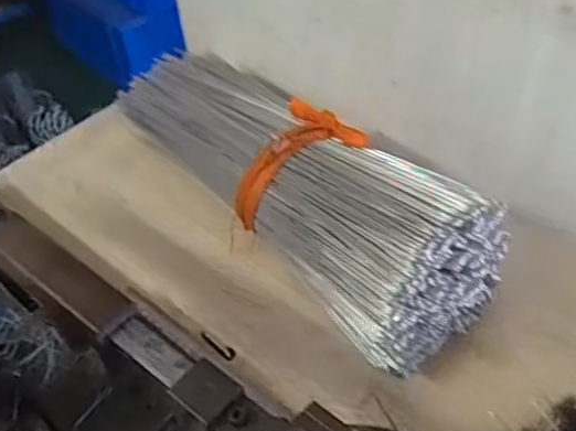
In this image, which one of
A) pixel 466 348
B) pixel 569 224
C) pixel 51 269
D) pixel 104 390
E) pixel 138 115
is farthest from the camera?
pixel 138 115

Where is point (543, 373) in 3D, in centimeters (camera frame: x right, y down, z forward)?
(21.4, 13.2, 54.7)

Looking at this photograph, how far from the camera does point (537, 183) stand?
24.67 inches

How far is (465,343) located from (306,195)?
189 mm

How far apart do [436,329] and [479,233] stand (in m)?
0.087

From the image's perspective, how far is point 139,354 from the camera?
39.2cm

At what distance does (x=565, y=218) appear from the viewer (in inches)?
24.68

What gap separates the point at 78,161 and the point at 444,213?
43.9 cm

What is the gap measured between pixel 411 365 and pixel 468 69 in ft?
0.919

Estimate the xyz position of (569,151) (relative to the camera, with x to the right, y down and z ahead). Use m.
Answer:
(0.250, -0.057, 0.582)

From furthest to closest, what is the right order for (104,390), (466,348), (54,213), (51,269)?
(54,213) → (466,348) → (104,390) → (51,269)

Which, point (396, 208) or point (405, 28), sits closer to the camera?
point (396, 208)

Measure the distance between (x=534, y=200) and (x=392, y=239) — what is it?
19.6 cm

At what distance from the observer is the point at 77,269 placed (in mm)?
435

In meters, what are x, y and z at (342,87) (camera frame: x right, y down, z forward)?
(0.063, -0.147, 0.757)

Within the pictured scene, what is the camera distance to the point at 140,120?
30.63 inches

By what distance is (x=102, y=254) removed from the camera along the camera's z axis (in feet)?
2.188

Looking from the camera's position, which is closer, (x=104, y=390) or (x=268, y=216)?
(x=104, y=390)

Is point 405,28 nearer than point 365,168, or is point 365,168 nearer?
point 365,168

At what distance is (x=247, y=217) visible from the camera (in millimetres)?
626

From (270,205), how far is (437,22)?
9.02 inches

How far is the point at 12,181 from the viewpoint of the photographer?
0.735m

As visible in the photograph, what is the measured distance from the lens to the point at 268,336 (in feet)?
1.956
